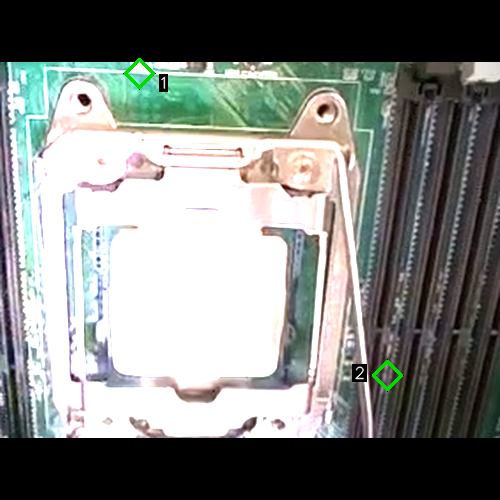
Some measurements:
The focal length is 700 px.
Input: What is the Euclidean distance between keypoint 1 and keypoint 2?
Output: From keypoint 1 to keypoint 2 it is 10.1 centimeters.
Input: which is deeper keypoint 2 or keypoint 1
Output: As for keypoint 2 and keypoint 1, the farther away is keypoint 2.
